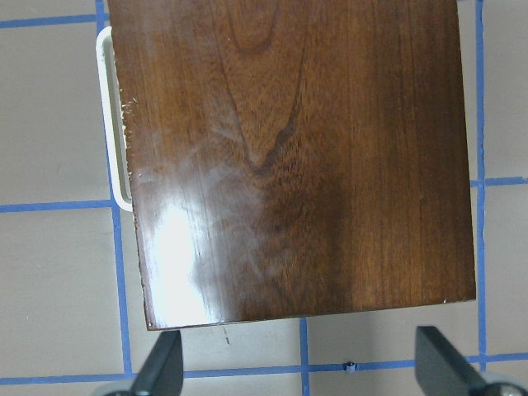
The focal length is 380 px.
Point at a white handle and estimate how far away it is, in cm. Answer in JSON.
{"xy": [103, 44], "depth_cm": 33.9}
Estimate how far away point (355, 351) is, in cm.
51.8
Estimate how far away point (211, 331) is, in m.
0.517
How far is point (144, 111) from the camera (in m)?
0.286
